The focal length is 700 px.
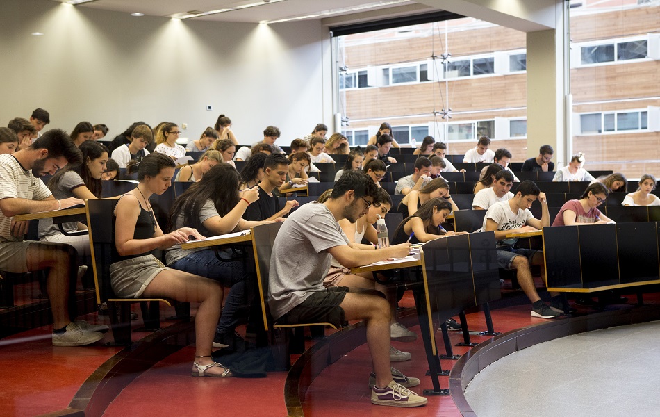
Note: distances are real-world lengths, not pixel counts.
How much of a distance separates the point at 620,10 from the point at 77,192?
32.6 ft

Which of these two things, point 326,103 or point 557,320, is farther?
point 326,103

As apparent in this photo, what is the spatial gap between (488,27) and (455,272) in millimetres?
9937

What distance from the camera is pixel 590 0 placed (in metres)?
10.7

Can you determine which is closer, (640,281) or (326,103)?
(640,281)

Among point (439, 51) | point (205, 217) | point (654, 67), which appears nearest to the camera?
point (205, 217)

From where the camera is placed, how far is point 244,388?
2.73 meters

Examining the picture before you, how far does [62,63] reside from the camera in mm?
2561

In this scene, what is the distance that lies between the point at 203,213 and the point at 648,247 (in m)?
3.47

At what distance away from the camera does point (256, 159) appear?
4188mm

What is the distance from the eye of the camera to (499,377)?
12.3 feet

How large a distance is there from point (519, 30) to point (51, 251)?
1008cm

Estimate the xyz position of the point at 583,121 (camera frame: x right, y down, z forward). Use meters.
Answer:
(3.98, -1.37, 10.97)

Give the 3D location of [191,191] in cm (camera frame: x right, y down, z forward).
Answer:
(-69, -9, 350)

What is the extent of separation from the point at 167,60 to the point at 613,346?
8.06 m

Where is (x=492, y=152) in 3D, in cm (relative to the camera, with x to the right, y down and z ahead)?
(248, -85, 1065)

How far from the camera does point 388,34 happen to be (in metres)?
13.5

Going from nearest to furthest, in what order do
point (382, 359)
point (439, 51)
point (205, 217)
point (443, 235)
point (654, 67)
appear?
point (382, 359), point (205, 217), point (443, 235), point (654, 67), point (439, 51)

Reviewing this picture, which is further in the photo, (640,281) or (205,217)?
(640,281)

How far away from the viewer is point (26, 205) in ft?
8.16

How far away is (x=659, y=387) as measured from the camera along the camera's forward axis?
3623 mm

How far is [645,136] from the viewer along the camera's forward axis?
10711mm

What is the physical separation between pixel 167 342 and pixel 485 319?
6.40ft
